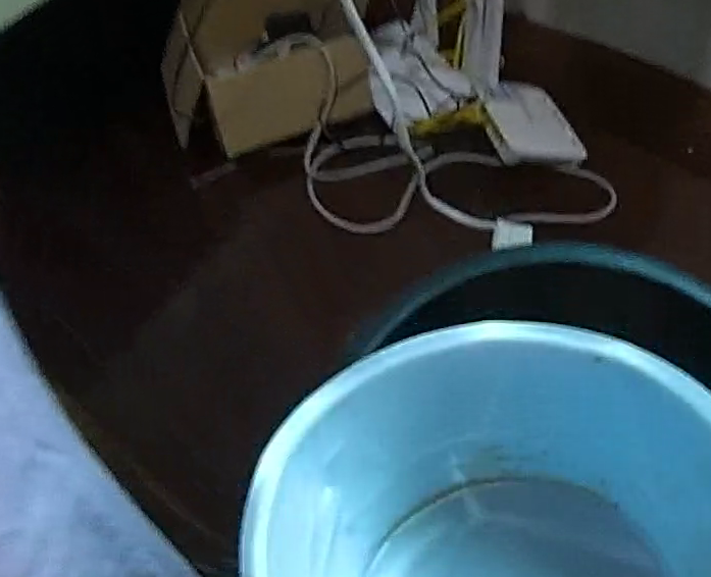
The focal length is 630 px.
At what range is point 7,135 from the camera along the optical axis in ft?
3.022

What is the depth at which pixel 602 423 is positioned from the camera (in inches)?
4.37

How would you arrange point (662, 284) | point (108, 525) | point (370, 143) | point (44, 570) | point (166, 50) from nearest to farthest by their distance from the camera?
1. point (44, 570)
2. point (108, 525)
3. point (662, 284)
4. point (370, 143)
5. point (166, 50)

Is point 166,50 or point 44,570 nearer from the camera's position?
point 44,570

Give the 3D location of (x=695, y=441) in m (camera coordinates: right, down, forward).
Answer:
(0.057, 0.026, 0.092)

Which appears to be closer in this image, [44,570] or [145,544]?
[44,570]

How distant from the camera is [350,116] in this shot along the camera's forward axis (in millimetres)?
785

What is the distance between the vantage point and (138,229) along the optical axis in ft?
2.386

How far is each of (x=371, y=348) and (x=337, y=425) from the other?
18.3cm

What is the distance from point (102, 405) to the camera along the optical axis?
0.579 metres

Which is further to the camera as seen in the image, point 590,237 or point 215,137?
point 215,137

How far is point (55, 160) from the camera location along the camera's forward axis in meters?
0.848

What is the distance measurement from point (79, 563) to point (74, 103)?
38.65 inches

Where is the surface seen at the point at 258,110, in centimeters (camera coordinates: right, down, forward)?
(-12.6, -21.6, 74.2)

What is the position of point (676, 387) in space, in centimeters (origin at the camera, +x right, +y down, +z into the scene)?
(5.4, 1.7, 9.4)

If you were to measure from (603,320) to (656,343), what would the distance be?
0.034 m

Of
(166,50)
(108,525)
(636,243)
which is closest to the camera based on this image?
(108,525)

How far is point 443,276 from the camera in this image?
0.317m

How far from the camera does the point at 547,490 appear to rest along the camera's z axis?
126mm

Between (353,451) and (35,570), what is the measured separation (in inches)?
3.43

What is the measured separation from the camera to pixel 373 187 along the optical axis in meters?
0.723
